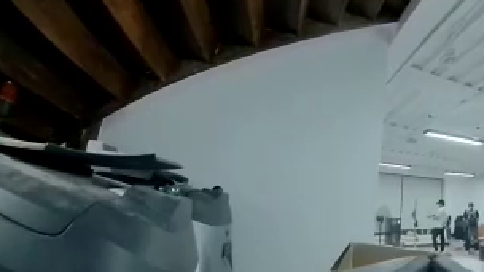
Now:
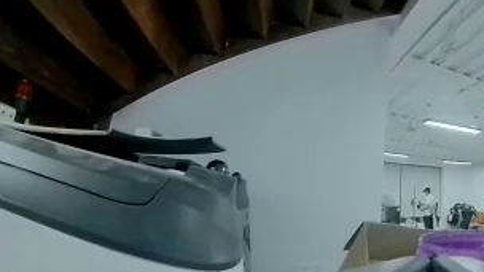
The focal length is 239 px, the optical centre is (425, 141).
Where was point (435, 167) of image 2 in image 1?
[436, 179]
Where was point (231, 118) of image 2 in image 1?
[218, 127]
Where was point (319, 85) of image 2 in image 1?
[311, 94]
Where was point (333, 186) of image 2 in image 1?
[324, 201]
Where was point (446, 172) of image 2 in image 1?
[448, 184]
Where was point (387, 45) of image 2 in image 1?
[385, 54]
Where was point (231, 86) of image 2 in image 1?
[220, 94]
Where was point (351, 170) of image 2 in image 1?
[343, 184]
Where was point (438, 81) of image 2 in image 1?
[439, 92]
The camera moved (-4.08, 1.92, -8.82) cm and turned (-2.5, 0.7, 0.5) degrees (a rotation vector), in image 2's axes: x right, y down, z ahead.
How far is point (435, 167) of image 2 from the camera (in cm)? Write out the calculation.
Same point in image 1: (436, 179)
Lens distortion: small
Corrected for the turn = (436, 179) rotated by (2.5, -0.7, -0.5) degrees = (433, 168)
Disparity in x = 433 − 435 = -2 px, too small to triangulate
Depth ≈ 552.4 cm
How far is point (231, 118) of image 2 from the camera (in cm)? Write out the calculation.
Same point in image 1: (218, 127)
Lens distortion: too large to triangulate
Depth ≈ 115.2 cm
